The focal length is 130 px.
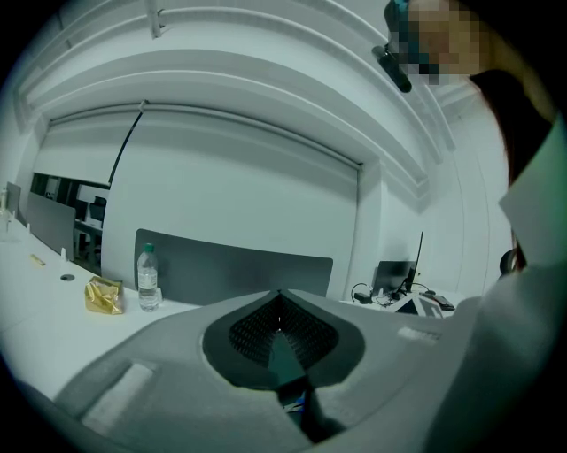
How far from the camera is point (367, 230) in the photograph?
913 millimetres

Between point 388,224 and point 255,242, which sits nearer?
point 255,242

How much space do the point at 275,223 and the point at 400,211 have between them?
1.238 metres

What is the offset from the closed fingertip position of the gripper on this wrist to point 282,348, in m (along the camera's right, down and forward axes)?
(-0.006, 0.232, 0.133)

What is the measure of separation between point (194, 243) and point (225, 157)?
0.559 meters

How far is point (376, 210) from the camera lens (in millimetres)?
874

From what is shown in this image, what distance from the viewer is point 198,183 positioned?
661 mm

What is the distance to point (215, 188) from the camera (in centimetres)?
69.4

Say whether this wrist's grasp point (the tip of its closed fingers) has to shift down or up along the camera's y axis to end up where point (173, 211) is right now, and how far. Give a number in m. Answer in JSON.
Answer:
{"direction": "up", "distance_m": 0.130}

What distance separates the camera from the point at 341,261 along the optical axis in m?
0.962

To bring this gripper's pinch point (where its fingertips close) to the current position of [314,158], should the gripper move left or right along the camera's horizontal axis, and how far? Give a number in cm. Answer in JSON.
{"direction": "right", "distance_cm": 23.1}

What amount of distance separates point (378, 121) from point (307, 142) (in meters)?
0.638

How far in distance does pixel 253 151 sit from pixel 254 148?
0.028 m

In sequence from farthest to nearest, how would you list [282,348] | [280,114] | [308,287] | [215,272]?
[280,114] > [308,287] > [215,272] > [282,348]

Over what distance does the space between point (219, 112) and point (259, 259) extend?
3.056 ft

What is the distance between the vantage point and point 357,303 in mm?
605

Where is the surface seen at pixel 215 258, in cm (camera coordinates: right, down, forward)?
(-23.2, 12.0, 43.5)

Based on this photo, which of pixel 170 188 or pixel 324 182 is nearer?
pixel 170 188

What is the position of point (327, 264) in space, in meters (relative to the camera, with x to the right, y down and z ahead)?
(0.212, 0.182, 0.587)

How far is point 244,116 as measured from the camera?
73.7cm

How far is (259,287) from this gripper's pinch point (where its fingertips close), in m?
0.433

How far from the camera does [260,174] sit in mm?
780

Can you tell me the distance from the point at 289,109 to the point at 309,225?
0.750 m

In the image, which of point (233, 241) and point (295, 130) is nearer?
point (233, 241)

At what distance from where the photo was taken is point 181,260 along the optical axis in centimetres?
39.5

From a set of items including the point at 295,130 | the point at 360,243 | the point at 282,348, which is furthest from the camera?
the point at 360,243

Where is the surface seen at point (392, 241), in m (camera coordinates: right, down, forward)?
(0.989, 0.146, 0.993)
